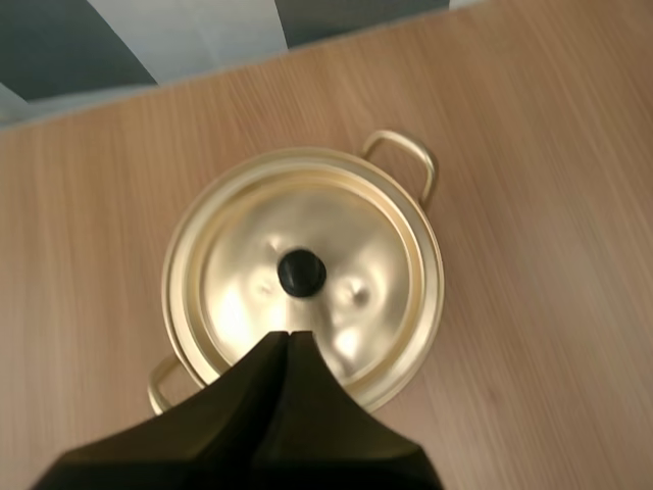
A point one quarter of the way from the pot handle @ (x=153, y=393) toward the lid knob lies on which side of the pot handle, right or left? right
Turning the picture a quarter turn counterclockwise, is the pot handle then above or below the lid knob? below
If pixels are streamed from the bottom row upward, does the lid knob arrive before the pot handle? no
